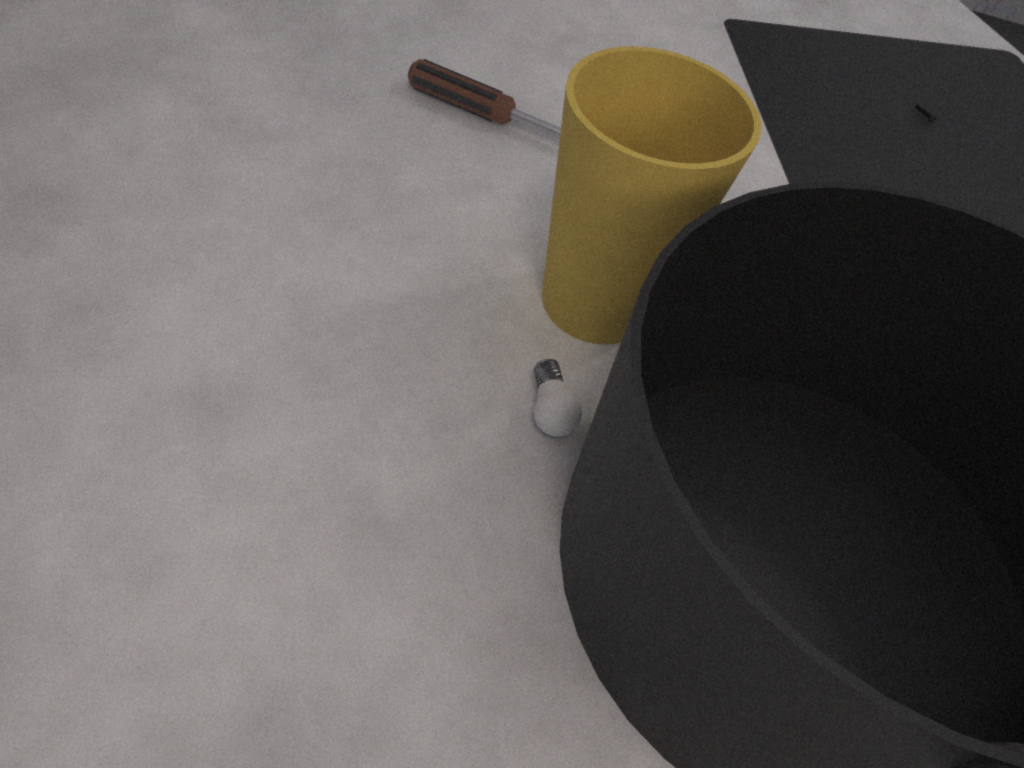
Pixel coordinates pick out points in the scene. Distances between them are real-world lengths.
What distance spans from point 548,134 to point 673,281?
8.80 inches

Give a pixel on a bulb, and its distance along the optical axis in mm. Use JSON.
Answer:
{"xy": [554, 401], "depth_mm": 334}

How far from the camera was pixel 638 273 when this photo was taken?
1.105 ft

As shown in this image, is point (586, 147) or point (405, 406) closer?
point (586, 147)

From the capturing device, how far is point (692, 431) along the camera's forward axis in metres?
0.355

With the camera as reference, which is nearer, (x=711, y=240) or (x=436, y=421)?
(x=711, y=240)

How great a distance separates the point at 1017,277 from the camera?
299 millimetres

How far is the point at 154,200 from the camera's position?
39.4cm

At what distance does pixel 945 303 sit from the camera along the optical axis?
0.321 m

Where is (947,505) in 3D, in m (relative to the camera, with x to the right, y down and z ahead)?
(0.191, 0.053, 0.352)

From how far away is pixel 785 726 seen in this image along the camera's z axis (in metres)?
0.209

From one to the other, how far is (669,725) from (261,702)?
13.4cm

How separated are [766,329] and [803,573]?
0.342ft

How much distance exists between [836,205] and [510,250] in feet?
0.546

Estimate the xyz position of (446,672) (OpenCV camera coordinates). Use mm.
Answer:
(-23, 101, 281)

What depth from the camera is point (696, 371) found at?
36.6 centimetres

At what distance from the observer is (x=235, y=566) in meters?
0.292

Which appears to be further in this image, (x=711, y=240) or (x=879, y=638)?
(x=879, y=638)
